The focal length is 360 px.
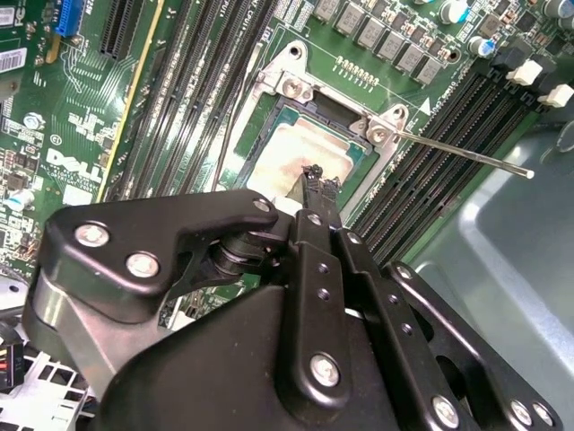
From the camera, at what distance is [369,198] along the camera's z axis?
0.626 feet

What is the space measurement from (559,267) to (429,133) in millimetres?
78

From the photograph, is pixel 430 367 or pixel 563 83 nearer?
pixel 430 367

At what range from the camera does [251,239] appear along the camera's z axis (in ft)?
0.357

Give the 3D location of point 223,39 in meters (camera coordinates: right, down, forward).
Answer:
(-0.026, -0.072, 0.148)

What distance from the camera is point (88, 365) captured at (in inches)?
2.46

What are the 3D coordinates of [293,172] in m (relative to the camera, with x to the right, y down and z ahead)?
(0.004, -0.019, 0.174)

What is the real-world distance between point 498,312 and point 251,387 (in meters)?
0.135

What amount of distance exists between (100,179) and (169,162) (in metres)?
0.039

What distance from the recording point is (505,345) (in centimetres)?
14.4

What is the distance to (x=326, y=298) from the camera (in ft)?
0.277

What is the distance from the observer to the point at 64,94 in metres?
0.158

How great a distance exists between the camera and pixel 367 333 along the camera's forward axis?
91 millimetres

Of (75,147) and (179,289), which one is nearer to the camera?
(179,289)

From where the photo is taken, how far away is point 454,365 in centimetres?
10.2

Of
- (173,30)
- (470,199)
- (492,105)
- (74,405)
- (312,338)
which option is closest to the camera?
(312,338)

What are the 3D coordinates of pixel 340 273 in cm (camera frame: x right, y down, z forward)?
(1.5, 1.7, 9.8)

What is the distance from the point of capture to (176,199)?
0.315 feet

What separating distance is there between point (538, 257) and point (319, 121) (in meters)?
0.112

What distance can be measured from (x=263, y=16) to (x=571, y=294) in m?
0.162

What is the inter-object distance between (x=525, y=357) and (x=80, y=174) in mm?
215

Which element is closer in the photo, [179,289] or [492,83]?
[179,289]

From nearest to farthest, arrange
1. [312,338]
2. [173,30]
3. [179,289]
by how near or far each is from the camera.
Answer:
[312,338] < [179,289] < [173,30]
